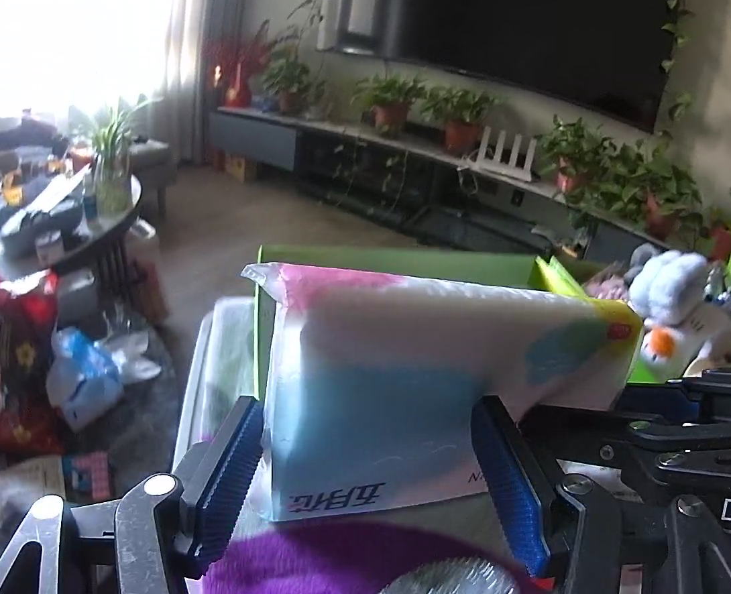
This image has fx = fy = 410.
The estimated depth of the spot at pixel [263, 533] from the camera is 19.7 centimetres.
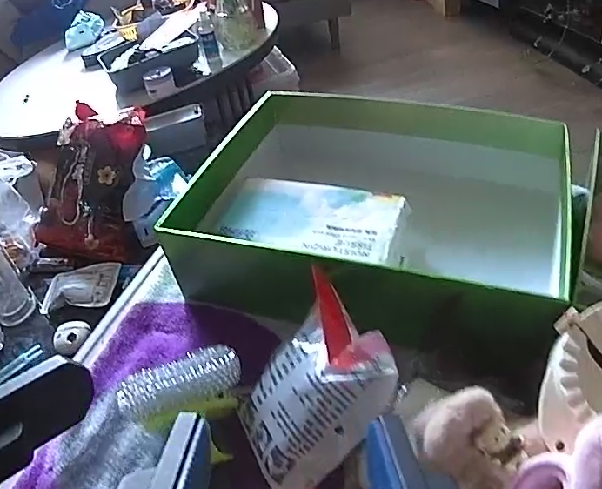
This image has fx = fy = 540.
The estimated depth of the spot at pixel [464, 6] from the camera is 222.2 centimetres.
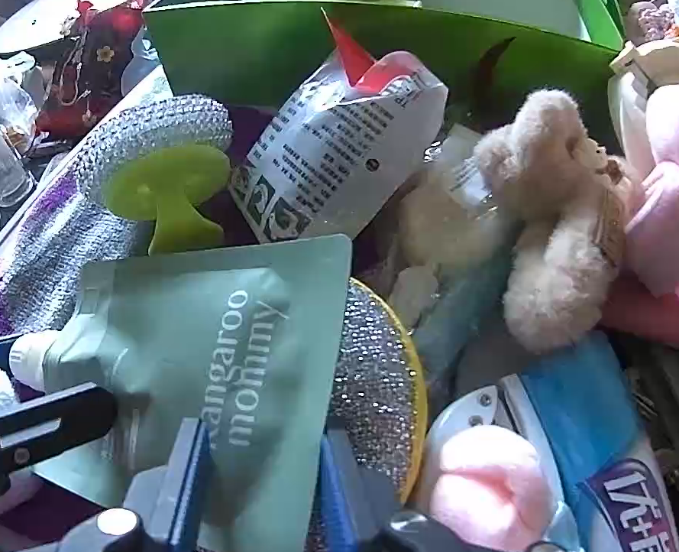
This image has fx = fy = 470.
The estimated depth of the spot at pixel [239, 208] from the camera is 19.7 centimetres.
